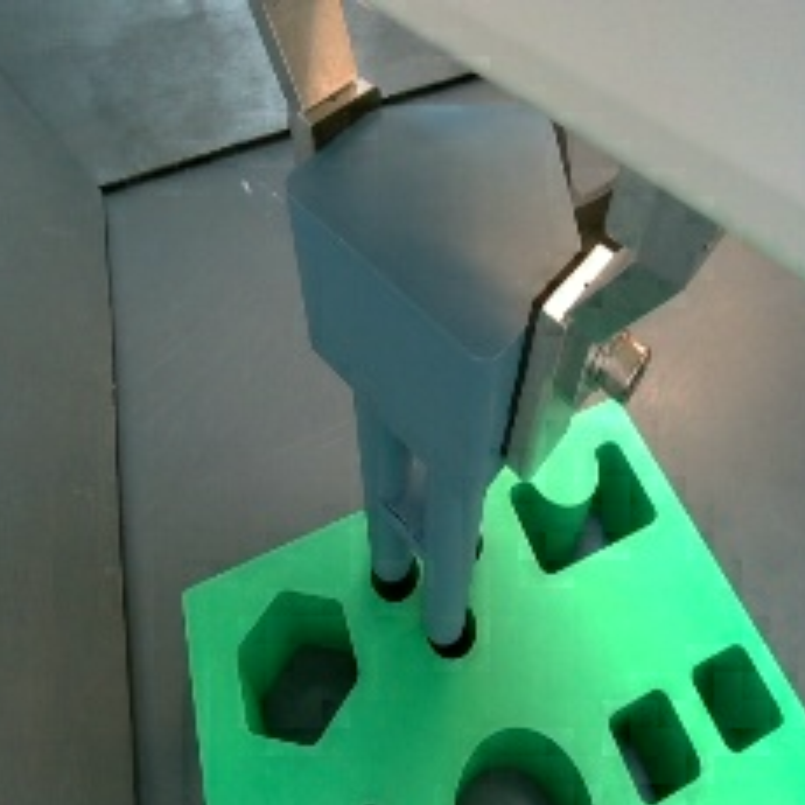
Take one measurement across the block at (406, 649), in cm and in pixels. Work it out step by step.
Physical size ≈ 24.7 cm
Endpoints: (190, 649), (768, 649)
Size in the image = 768 − 190 = 578 px
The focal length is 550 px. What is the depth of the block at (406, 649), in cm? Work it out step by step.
Depth = focal length × physical size / size in the image = 550 × 24.7 / 578 = 23.5 cm
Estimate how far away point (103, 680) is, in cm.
26.8
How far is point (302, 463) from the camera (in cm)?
34.2
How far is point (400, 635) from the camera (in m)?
0.238
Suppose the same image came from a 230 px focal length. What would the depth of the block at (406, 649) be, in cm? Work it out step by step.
Depth = focal length × physical size / size in the image = 230 × 24.7 / 578 = 9.8 cm
